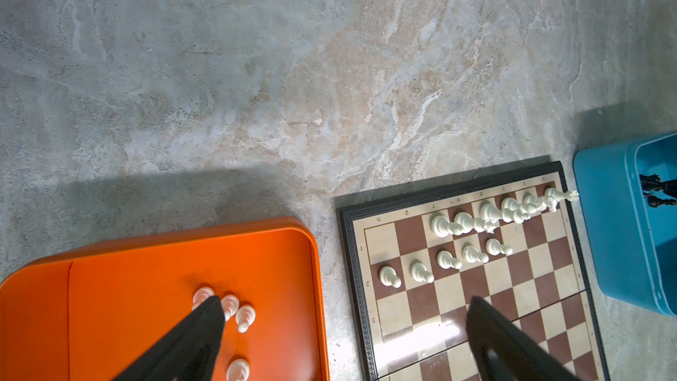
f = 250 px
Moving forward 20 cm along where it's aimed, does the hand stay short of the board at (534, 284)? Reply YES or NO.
NO

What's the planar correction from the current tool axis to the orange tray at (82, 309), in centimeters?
19.8 to the left / 9.2 down

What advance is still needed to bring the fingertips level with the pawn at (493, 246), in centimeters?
14.0

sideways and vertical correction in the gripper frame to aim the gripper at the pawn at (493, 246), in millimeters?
161 to the right / 107 down

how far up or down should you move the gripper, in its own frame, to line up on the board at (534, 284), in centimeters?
15.3 down

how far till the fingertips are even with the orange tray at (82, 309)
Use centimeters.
6.7

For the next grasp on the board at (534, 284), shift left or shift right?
right

